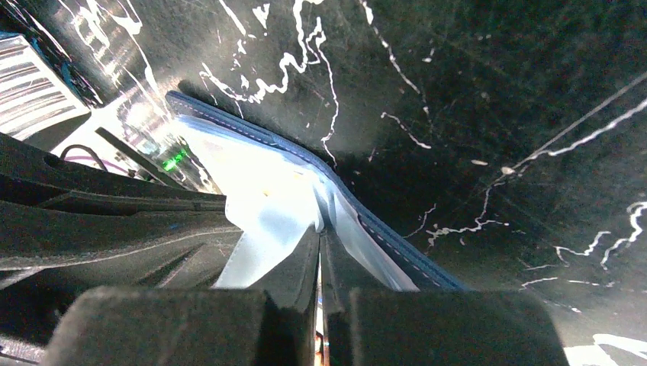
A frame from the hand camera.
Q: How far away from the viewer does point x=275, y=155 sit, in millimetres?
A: 113 millimetres.
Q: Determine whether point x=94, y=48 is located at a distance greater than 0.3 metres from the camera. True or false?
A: False.
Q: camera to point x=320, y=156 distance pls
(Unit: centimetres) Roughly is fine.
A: 11 centimetres.
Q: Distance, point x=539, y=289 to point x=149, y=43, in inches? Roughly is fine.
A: 6 inches.
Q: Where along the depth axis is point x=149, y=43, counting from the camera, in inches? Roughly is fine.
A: 5 inches.
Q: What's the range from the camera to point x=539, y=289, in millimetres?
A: 90 millimetres.
